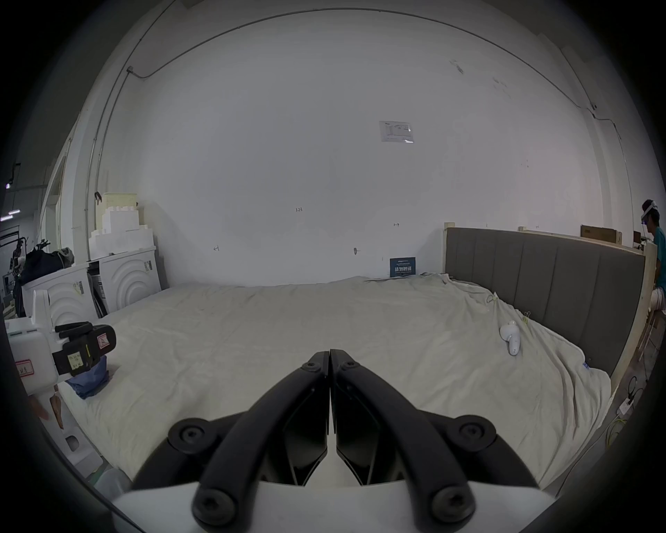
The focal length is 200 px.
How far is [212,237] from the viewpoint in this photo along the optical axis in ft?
4.087

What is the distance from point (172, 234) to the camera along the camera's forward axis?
4.096 ft

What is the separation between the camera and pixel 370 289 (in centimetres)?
97.9

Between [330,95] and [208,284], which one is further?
[208,284]

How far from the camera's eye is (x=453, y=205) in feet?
3.769

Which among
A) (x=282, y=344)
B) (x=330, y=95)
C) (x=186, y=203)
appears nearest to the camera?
(x=282, y=344)

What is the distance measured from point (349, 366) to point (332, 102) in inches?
58.71

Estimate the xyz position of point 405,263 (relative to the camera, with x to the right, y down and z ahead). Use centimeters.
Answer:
(47.1, -2.3, 123.8)

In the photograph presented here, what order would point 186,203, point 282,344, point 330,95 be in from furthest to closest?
point 186,203 → point 330,95 → point 282,344

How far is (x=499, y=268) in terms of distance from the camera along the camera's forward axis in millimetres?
609

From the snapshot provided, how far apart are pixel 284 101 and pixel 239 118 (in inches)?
13.98

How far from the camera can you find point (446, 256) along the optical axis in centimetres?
109.1

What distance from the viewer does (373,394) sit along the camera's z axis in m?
0.064

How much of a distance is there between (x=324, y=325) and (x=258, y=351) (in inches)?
9.41

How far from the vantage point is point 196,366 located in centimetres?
41.2

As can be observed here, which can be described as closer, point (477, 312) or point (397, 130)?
point (477, 312)

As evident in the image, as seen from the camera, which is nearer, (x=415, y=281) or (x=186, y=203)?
(x=415, y=281)

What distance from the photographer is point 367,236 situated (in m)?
1.214

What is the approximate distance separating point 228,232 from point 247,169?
45.0 centimetres

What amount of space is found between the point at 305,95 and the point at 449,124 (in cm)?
104.7

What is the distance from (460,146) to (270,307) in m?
1.602

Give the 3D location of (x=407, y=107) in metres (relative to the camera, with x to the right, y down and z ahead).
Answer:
(0.512, -1.106, 1.015)

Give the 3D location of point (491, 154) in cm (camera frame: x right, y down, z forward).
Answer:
(123.4, -87.4, 104.1)
